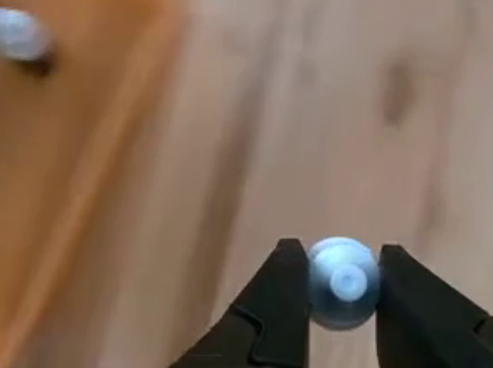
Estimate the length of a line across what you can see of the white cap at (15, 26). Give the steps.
Real size ≈ 1.9 cm
Edges: (12, 57), (17, 10)
Apparent size = √((17 − 12)² + (57 − 10)²) = 47 px
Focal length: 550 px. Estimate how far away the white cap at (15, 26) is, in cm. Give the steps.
Depth = focal length × real size / apparent size = 550 × 1.9 / 47 = 22.2 cm
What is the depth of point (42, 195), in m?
0.239
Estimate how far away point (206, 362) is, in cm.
6.1
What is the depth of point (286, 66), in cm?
26.8
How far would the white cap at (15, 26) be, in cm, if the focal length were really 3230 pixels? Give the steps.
Depth = focal length × real size / apparent size = 3230 × 1.9 / 47 = 130.6 cm
